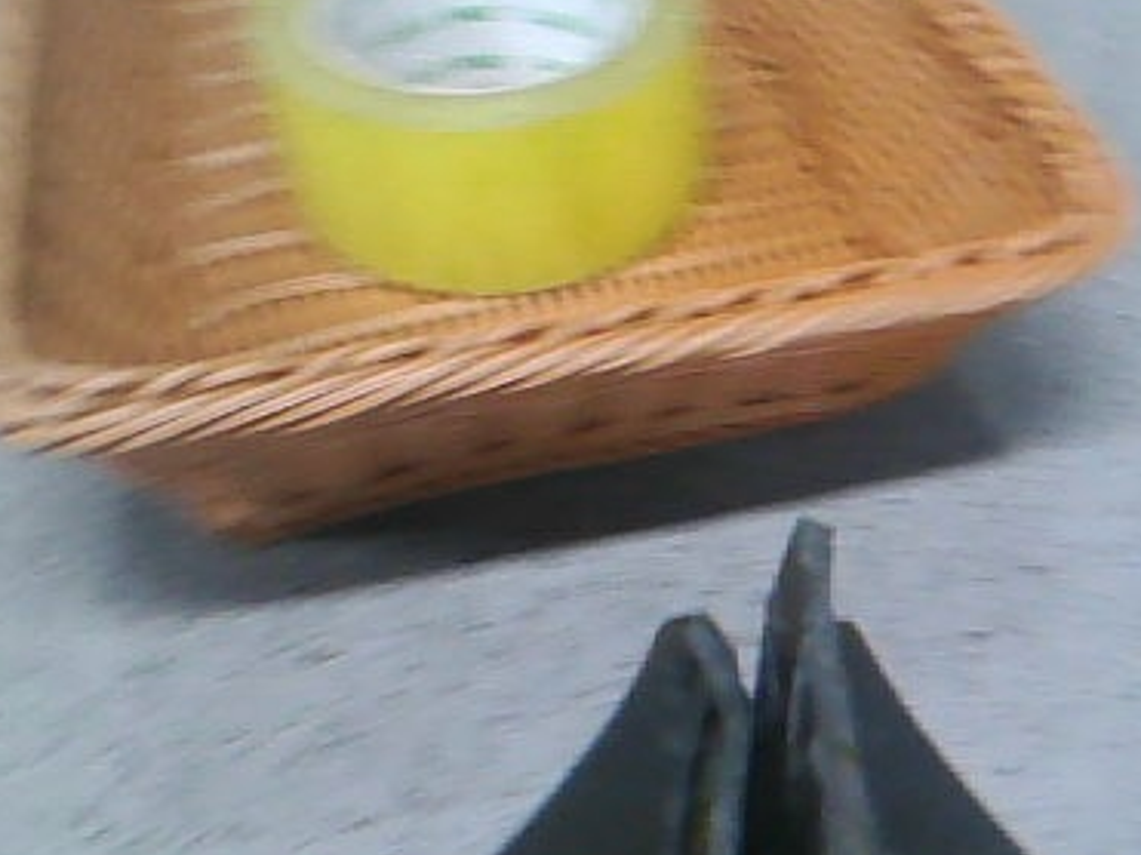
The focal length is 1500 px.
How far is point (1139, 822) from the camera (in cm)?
28.2
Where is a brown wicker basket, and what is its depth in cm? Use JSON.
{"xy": [139, 315], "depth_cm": 35.1}
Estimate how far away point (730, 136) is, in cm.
43.6
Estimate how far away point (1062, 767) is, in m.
0.291
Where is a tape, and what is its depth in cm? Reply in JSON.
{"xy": [542, 152], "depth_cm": 34.8}
